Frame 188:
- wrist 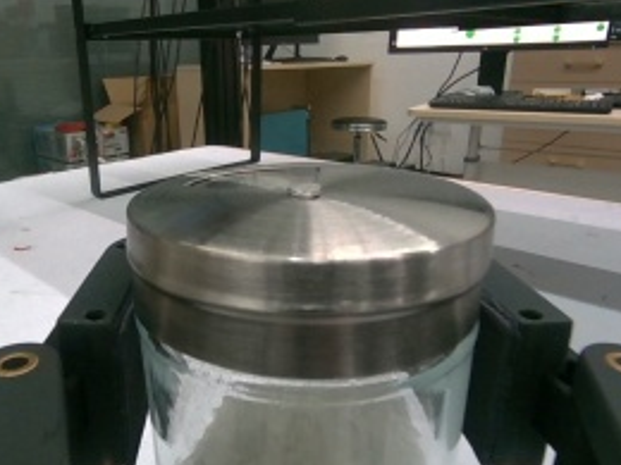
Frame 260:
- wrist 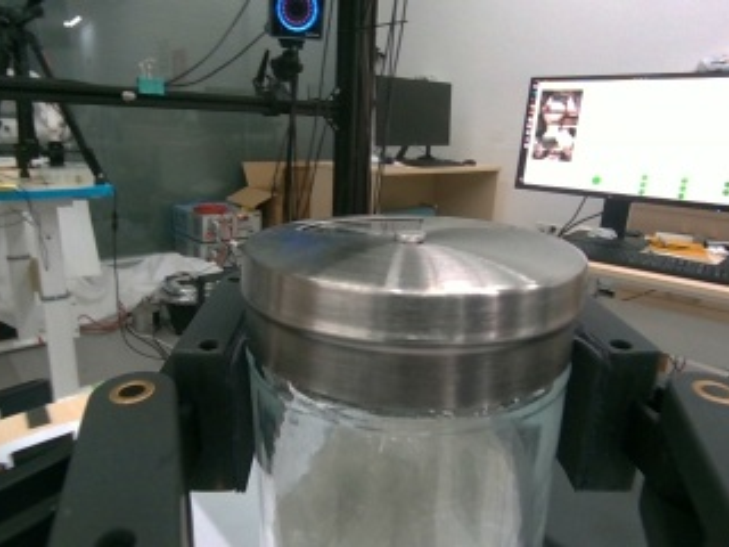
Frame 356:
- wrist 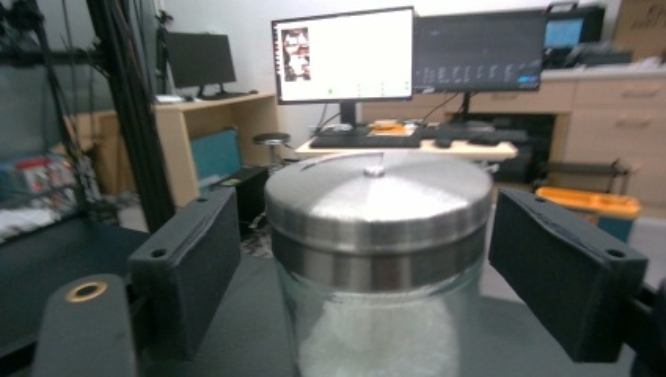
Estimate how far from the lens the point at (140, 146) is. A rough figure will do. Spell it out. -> One hundred twenty-one centimetres
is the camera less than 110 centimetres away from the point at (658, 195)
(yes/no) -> No
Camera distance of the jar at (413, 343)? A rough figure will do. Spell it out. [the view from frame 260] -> Six centimetres
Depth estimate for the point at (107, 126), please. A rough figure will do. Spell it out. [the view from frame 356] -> Three hundred twenty-six centimetres
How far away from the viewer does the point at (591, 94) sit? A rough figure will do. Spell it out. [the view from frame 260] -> One hundred sixty centimetres
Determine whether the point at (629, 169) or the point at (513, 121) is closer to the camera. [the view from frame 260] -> The point at (629, 169)
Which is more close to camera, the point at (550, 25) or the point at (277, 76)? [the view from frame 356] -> The point at (277, 76)
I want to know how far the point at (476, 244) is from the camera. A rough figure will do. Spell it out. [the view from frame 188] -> Seven centimetres
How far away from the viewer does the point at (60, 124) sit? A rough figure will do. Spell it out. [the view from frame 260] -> One hundred sixty-eight centimetres
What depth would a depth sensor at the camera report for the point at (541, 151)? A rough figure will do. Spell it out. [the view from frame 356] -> Two hundred thirteen centimetres
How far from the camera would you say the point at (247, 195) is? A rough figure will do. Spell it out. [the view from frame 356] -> Two hundred six centimetres
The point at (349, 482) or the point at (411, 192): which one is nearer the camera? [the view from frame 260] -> The point at (349, 482)
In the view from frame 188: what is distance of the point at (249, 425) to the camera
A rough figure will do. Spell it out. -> Seven centimetres
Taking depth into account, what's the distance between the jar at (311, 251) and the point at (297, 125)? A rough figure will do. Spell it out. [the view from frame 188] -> Three hundred fifty-four centimetres
